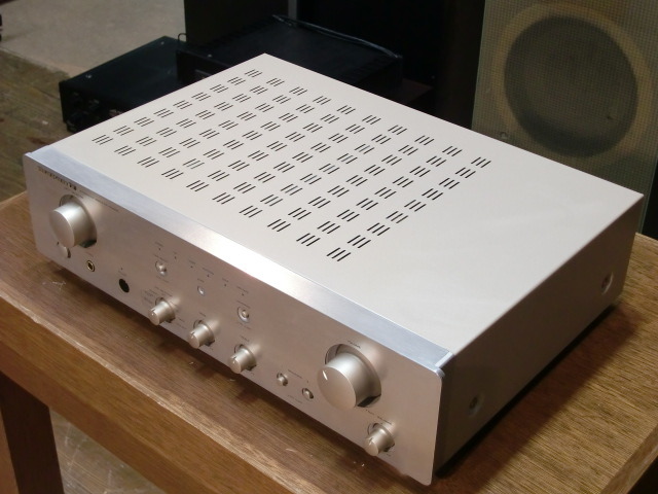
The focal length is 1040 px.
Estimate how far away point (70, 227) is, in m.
0.90
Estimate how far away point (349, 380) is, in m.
0.73
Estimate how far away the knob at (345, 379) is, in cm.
74.5
